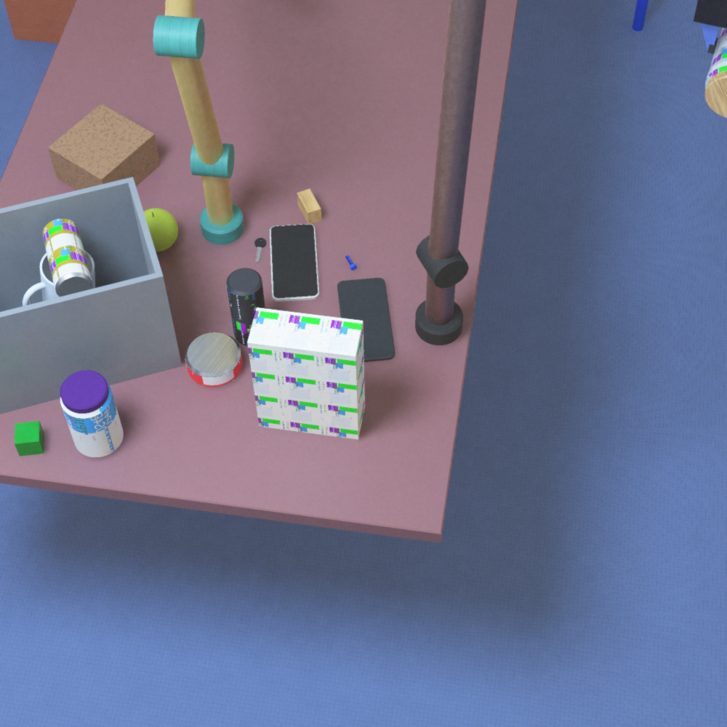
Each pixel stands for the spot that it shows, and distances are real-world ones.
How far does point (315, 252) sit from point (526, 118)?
1259 mm

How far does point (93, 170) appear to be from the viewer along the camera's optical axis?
2.26 metres

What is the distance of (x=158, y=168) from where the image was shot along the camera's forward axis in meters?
2.37

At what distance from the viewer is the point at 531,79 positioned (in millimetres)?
3414

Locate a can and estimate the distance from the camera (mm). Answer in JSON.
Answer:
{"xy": [66, 257], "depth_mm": 1975}

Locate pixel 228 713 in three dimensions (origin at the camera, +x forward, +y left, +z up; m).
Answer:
(2.481, 0.242, -0.629)

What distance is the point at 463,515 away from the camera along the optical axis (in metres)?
2.71

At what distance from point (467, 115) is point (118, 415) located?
2.205ft

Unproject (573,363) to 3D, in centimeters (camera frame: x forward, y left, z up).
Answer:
(291.5, -44.4, -0.1)

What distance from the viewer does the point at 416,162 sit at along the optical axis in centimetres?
236.6

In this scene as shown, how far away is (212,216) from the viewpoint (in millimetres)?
2229

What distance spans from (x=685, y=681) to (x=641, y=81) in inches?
61.45

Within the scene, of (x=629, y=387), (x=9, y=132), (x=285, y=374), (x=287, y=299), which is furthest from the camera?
(x=9, y=132)

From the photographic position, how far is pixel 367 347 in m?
2.13

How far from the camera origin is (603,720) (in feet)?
8.09

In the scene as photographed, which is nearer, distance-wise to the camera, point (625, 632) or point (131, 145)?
point (131, 145)

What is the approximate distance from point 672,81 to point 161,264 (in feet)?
5.51
